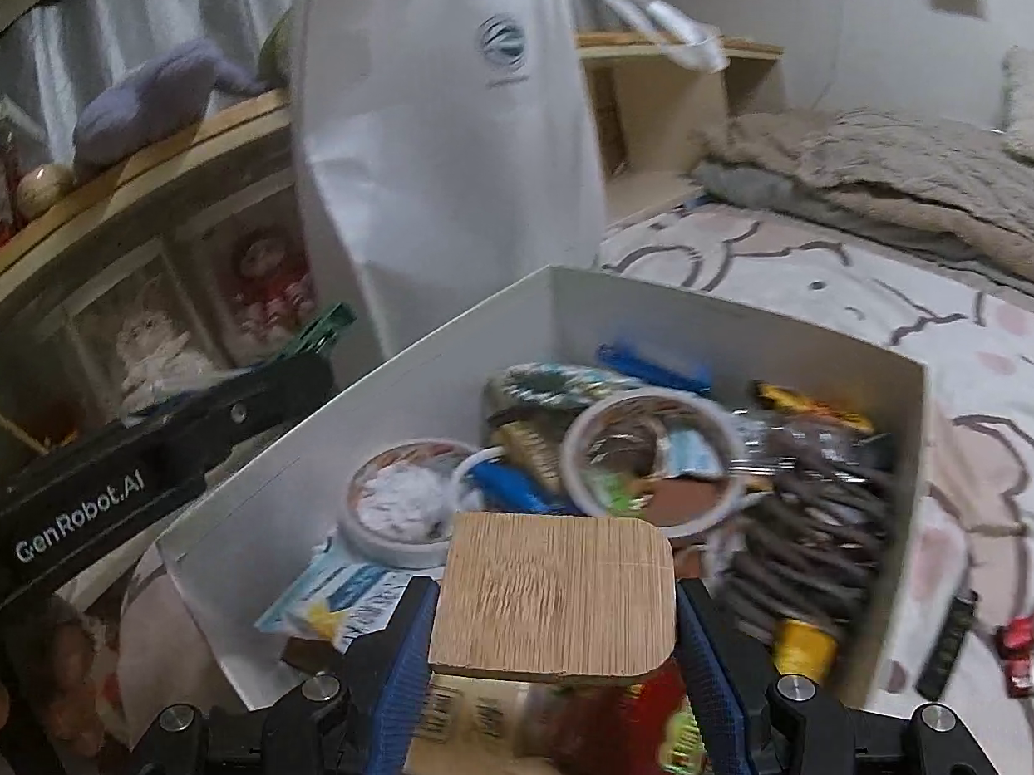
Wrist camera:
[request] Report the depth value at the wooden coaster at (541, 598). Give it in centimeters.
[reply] 11.1 centimeters
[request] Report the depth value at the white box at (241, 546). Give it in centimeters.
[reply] 21.8 centimeters
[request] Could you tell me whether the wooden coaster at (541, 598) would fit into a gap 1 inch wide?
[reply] No
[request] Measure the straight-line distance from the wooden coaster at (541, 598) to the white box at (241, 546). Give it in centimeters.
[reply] 18.8 centimeters
